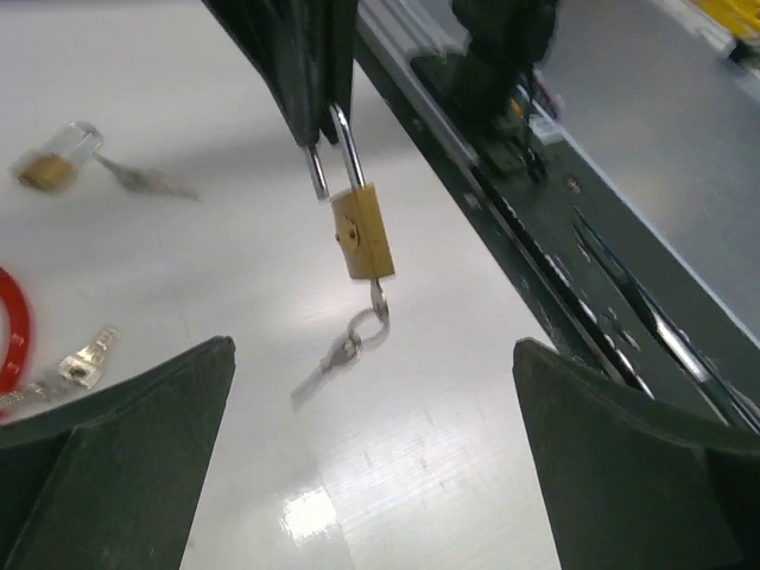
Prompt: Along the approach direction, how far is the small key at 344,353 past the fingertips? (in centimetres)
Response: 8.3

Prompt: Which direction, left or right, aligns the end effector with the small key at 344,353?
Response: left

